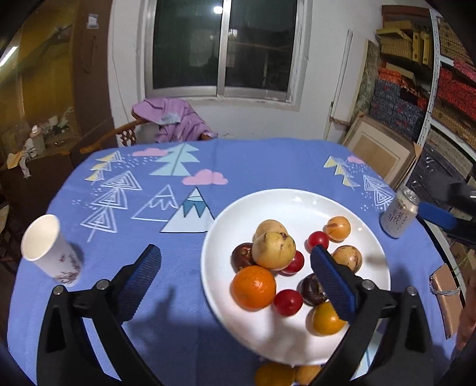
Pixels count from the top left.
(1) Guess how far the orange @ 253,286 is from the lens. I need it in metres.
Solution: about 0.152 metres
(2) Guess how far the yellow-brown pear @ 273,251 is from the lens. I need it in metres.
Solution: about 0.162 metres
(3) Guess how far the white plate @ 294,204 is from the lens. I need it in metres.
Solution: about 0.288 metres
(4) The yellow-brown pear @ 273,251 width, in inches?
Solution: about 1.7 inches
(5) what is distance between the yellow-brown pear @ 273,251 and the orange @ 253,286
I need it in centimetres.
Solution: about 3.8 centimetres
